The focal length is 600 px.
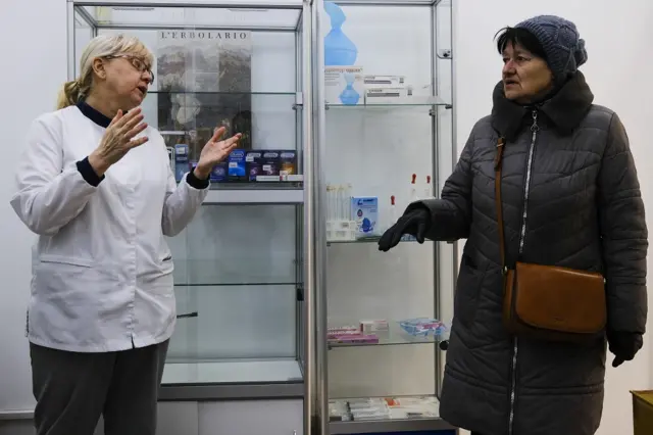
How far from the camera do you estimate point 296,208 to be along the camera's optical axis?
8.46 ft

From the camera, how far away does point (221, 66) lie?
2.49m

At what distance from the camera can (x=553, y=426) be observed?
1.58 metres

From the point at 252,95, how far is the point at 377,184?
26.2 inches

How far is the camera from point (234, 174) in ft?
8.00

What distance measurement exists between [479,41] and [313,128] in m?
0.92

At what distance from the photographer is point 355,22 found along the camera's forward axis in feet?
8.59

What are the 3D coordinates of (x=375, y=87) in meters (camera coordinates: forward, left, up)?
(2.38, -0.20, 0.52)

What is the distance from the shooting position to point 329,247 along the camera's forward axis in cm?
248

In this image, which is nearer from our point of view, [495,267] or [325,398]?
[495,267]

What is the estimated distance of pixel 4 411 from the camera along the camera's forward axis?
2.54 meters

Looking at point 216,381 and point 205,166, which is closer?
point 205,166

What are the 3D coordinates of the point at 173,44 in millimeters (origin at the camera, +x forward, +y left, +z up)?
(2467, 631, 715)

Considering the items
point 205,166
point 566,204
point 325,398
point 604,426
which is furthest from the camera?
point 604,426

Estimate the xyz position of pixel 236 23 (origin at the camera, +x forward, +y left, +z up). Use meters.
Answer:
(2.50, 0.38, 0.81)

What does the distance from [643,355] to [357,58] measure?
75.9 inches

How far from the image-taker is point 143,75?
1.88 m

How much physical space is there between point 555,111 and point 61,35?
2035 mm

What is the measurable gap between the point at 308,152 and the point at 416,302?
2.91 feet

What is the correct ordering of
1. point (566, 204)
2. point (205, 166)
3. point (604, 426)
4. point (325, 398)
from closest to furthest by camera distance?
point (566, 204) → point (205, 166) → point (325, 398) → point (604, 426)

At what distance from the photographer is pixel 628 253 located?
5.14ft

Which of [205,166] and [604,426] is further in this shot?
[604,426]

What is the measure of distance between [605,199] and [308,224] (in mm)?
1100
